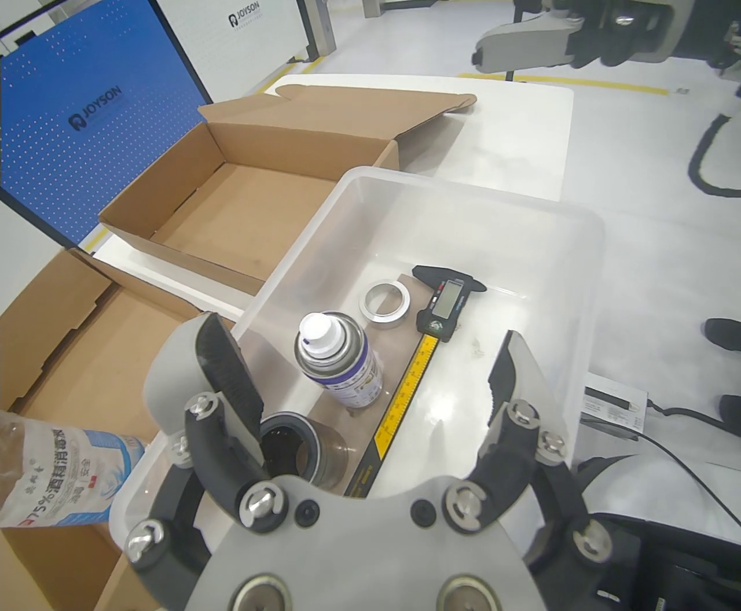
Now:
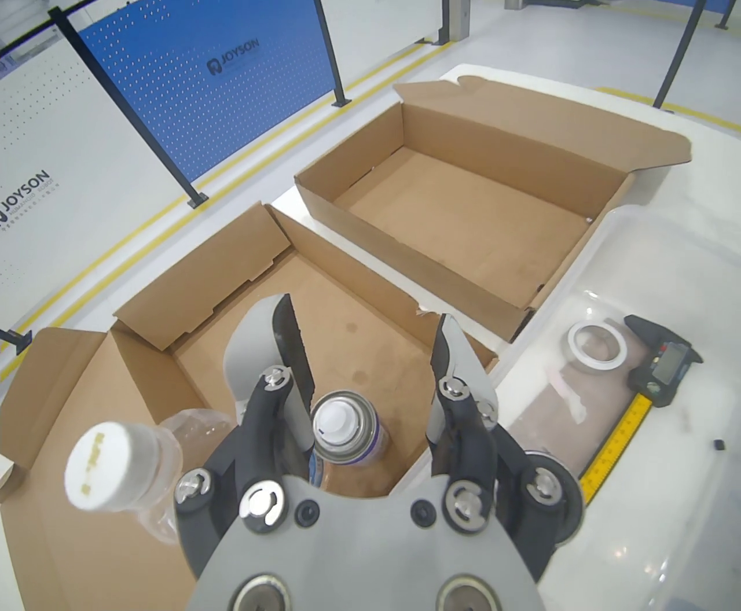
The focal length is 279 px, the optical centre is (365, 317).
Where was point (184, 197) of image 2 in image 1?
hidden
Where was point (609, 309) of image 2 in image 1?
[403, 266]
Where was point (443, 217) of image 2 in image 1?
[260, 221]
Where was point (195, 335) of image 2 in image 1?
[30, 398]
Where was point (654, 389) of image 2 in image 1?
[437, 326]
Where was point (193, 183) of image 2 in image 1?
[82, 243]
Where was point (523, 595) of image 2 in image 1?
on the gripper
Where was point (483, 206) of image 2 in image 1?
[296, 202]
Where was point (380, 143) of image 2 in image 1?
[196, 164]
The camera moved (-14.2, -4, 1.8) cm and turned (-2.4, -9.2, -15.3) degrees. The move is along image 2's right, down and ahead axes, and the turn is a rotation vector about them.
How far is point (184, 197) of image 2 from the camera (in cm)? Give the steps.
Same point in image 1: hidden, so can't triangulate
Depth by eye ≈ 193.1 cm
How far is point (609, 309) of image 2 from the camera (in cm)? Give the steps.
Same point in image 1: (403, 266)
Lens distortion: too large to triangulate
Depth by eye ≈ 26.6 cm
